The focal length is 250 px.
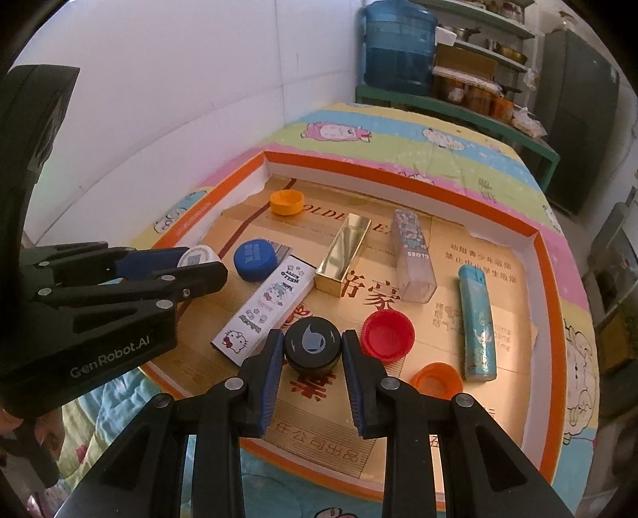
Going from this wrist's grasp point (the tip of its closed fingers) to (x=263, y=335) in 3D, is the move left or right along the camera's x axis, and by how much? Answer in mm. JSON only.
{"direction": "left", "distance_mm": 29}

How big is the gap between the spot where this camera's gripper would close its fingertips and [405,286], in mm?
63

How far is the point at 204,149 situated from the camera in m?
0.273

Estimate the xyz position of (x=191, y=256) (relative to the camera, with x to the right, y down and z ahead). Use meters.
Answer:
(-0.081, -0.011, 0.149)

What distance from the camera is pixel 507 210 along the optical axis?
0.758 feet

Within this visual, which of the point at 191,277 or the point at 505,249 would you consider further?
the point at 505,249

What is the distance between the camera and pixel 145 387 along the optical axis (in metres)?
0.120

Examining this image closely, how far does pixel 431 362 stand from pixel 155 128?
0.329 m

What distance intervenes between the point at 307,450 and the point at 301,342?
0.194 feet

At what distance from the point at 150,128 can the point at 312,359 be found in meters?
0.275

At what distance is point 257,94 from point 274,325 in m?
0.372

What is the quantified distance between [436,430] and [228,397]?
6.9 centimetres

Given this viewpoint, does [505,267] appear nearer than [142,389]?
No

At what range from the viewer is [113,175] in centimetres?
17.1

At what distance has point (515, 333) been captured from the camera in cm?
13.2

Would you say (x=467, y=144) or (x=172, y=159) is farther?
(x=467, y=144)

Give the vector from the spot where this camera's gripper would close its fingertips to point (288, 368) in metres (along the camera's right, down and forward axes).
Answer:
(-0.016, 0.018, 0.003)

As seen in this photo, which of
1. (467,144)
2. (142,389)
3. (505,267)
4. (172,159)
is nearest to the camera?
(142,389)

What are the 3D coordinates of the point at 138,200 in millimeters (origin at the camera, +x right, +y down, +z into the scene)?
(-193, -79, 211)

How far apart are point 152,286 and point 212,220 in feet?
0.433

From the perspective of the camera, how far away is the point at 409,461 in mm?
43

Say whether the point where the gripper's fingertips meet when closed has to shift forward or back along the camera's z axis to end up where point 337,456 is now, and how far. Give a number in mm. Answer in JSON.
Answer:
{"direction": "back", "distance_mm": 29}

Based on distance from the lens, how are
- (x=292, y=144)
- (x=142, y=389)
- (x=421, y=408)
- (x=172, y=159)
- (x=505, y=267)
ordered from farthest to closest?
(x=292, y=144), (x=172, y=159), (x=505, y=267), (x=142, y=389), (x=421, y=408)

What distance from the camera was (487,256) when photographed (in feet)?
0.589

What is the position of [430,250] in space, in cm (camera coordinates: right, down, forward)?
(9.5, -1.8, 18.4)

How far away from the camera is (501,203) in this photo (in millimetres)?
240

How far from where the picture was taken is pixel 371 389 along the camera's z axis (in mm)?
75
